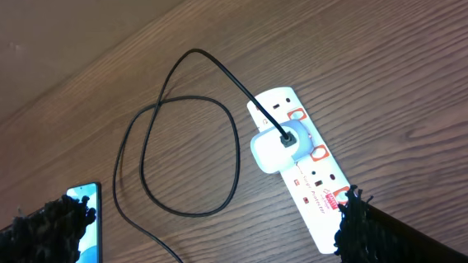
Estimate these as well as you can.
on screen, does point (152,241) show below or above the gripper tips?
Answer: Below.
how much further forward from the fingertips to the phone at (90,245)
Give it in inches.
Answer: 9.1 in.
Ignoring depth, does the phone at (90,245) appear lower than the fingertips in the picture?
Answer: Yes.
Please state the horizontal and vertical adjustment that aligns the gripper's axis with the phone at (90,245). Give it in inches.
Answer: 8.1 in left, 11.9 in down.
